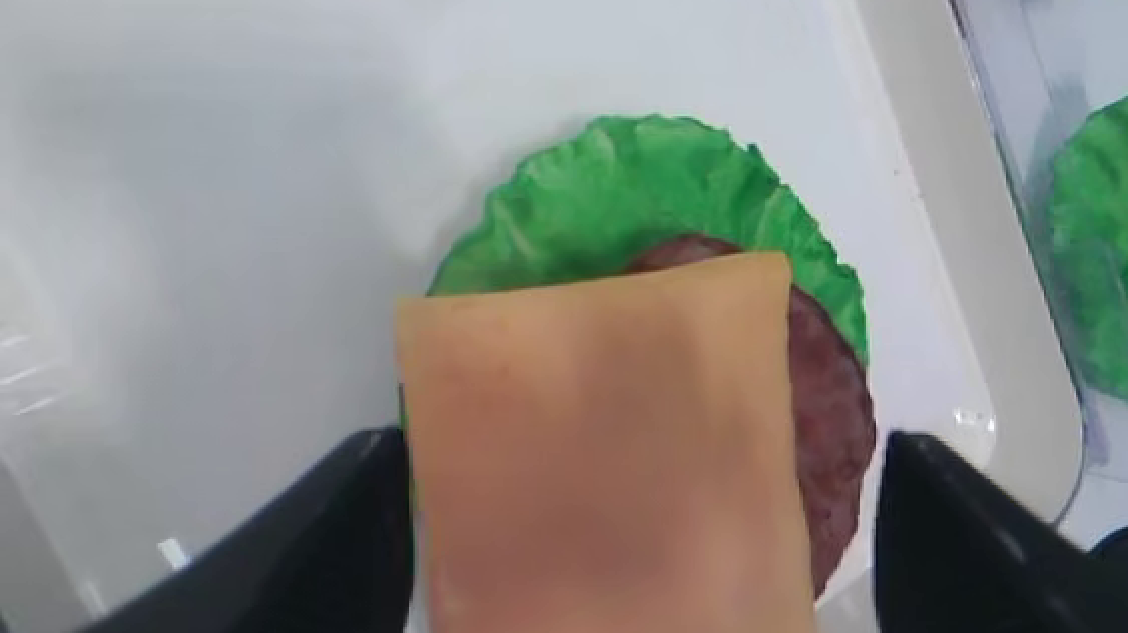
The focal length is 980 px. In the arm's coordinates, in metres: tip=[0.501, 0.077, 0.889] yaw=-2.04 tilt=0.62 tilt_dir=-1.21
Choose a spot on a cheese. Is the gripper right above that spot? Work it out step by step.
Cheese: at (608, 497)
Where the gripper would land: (532, 434)
Error right in the image ≈ 0.013 m
Error up in the image ≈ -0.011 m
Image right, in the arm's axes = (cos(yaw), sin(yaw)) = (cos(-2.04), sin(-2.04)) = (-0.452, -0.892)
Image up, in the arm's axes = (-sin(yaw), cos(yaw)) = (0.892, -0.452)
Move = error right × image right + error up × image up = 0.013 × (-0.452, -0.892) + (-0.011) × (0.892, -0.452) = (-0.016, -0.007) m
Target = tip + move = (0.501, 0.077) + (-0.016, -0.007) = (0.485, 0.070) m
Length of the move = √((-0.016)² + (-0.007)²) = 0.017 m
Lined up (within 0.02 m)? 0.017 < 0.02, so yes
